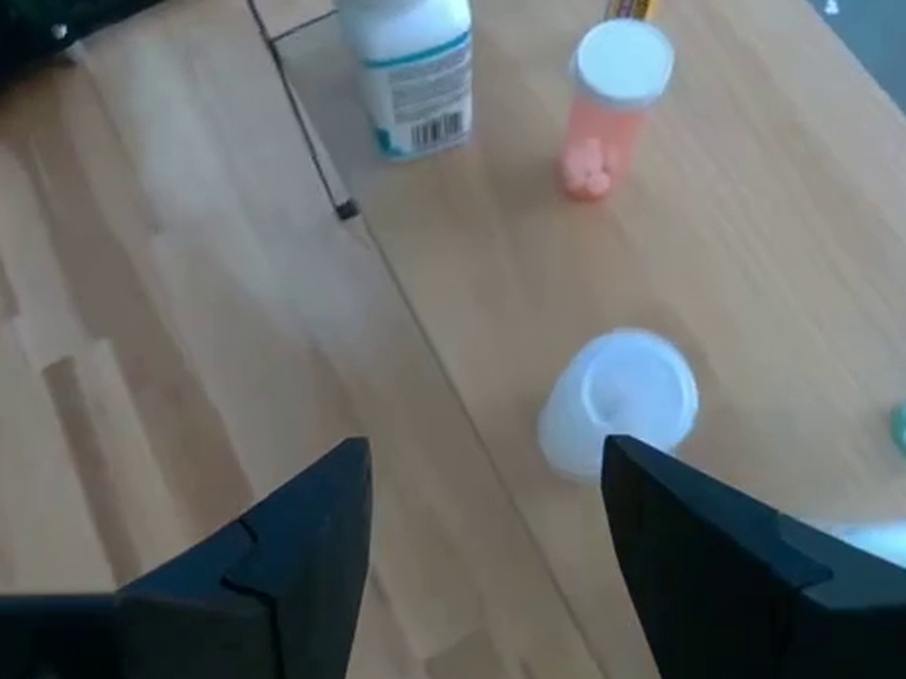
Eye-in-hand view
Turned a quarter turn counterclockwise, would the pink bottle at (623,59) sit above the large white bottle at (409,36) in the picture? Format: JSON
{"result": "yes"}
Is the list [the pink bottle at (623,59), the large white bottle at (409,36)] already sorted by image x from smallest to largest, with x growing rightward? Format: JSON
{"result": "no"}
